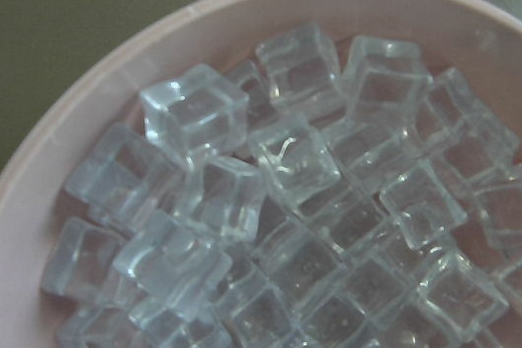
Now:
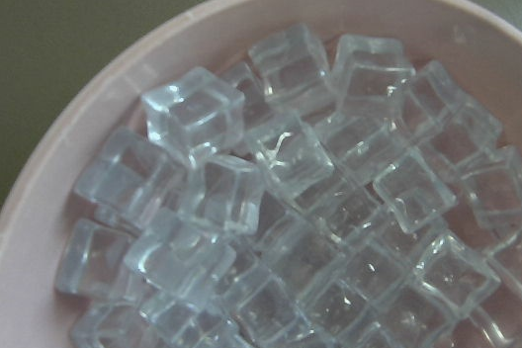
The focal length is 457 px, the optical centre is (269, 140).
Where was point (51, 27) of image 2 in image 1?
[34, 30]
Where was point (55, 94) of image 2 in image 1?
[39, 100]
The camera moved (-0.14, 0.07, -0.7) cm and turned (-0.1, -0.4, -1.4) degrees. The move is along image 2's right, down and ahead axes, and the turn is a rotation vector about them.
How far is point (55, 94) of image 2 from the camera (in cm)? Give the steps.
Match in image 1: (39, 100)
Lens distortion: small
With the camera's turn undone = (39, 100) rotated by (0.1, 0.4, 1.4) degrees = (44, 94)
Parallax in x = 44 − 55 = -11 px
Pixels from centre = 44 − 269 = -225 px
Depth = (focal length × move right − pixels from centre × move ahead) ÷ parallax = (457 × (-0.14) − (-225) × (-0.7)) ÷ (-11) = (-63.98 − 157.5) ÷ (-11) = -221.48 ÷ (-11) = 20.1 cm
